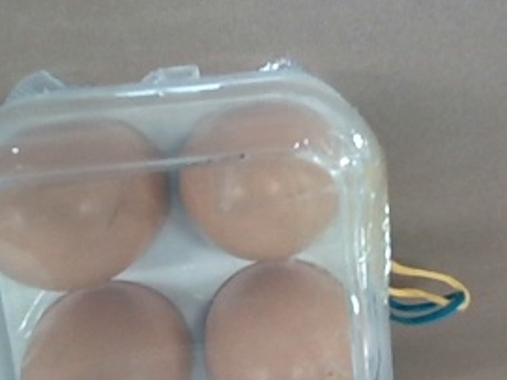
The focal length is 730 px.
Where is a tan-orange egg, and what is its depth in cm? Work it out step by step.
Position in the image: (62, 233)
Edges: (72, 122), (72, 287)
Size in pixels = 287 - 122 = 165 px
Real size ~ 4.0 cm
Distance = focal length * real size / size in pixels = 730 * 4.0 / 165 = 17.7 cm
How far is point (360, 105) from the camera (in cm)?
22.7
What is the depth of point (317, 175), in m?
0.175
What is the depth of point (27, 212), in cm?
16.4
